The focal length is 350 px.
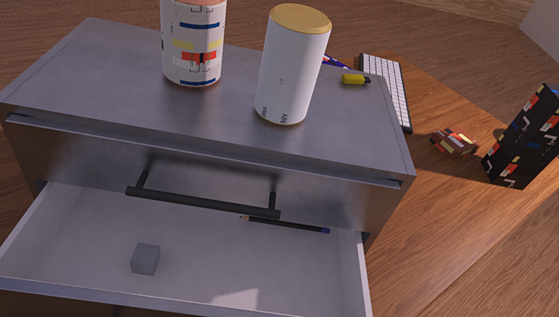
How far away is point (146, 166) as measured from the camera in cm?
39.9

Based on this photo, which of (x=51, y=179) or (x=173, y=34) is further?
(x=51, y=179)

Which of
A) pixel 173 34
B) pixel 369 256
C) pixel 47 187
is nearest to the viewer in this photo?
pixel 173 34

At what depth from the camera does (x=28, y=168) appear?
0.412 metres

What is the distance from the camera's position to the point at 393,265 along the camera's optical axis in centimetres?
57.0

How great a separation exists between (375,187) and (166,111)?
253mm

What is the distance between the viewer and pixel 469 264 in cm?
60.1

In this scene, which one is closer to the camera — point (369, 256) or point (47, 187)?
point (47, 187)

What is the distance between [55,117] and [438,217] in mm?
633

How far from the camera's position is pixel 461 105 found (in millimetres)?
1007

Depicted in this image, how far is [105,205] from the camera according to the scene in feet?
1.752

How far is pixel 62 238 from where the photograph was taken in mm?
484

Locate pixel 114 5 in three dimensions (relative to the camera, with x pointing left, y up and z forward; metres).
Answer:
(1.116, 1.031, 2.384)

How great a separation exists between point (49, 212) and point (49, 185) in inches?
1.38

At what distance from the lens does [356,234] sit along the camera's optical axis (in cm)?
49.5

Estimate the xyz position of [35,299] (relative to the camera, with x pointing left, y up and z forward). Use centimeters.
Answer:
(24.6, -14.2, 35.6)

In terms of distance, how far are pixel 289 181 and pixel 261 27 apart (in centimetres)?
238.8

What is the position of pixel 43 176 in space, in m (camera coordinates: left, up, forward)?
(0.281, -0.021, 0.419)

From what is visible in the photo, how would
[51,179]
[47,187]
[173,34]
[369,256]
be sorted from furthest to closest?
[369,256], [47,187], [51,179], [173,34]

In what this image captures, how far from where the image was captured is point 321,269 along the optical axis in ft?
1.722

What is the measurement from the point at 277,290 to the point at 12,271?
1.049 feet

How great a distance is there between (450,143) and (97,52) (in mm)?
727
